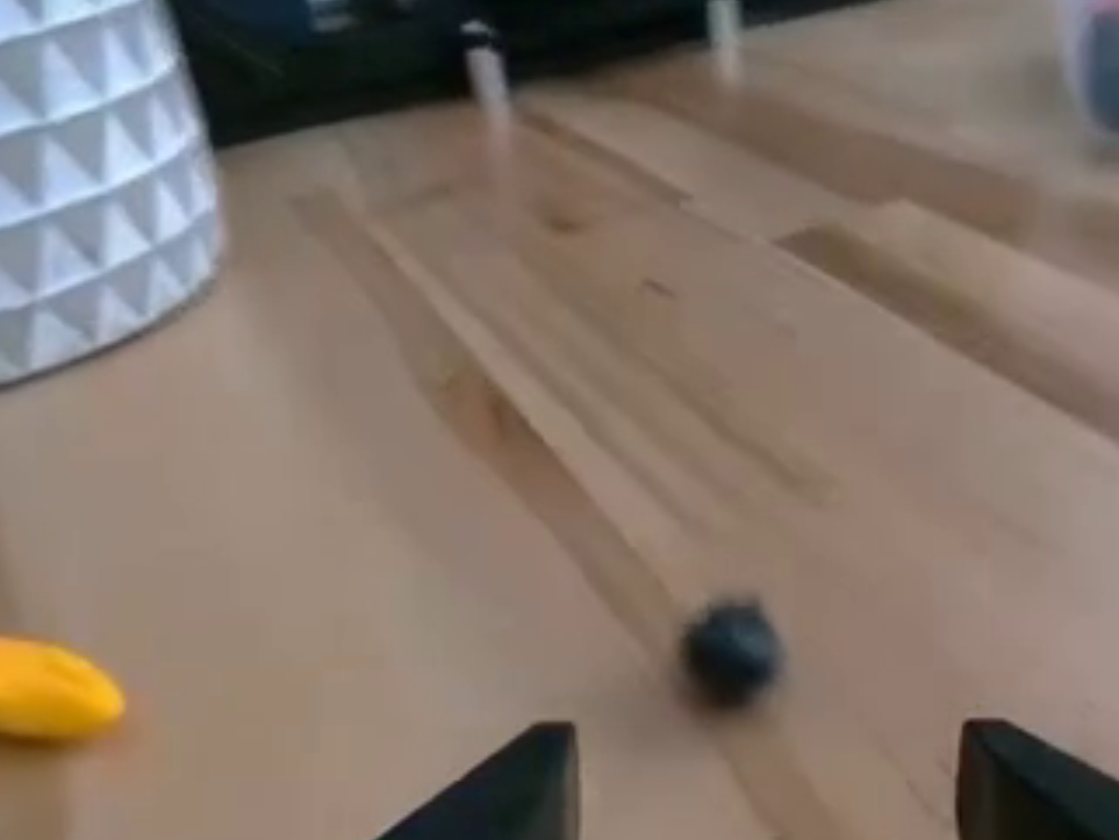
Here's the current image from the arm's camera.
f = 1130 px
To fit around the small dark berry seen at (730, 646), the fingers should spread 1.3 cm.
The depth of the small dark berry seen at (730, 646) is 15.5 cm.
